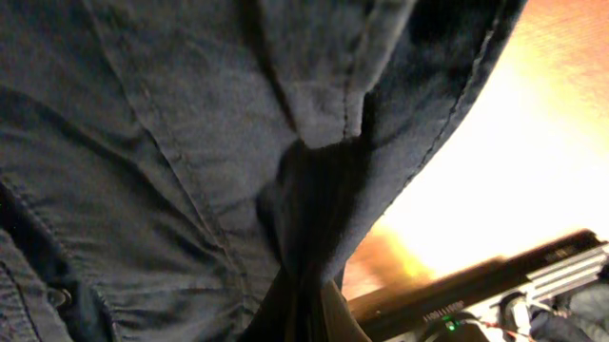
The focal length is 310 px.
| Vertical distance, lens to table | 18.0 centimeters |
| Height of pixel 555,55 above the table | 0.0 centimeters |
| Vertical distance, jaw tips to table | 11.7 centimeters |
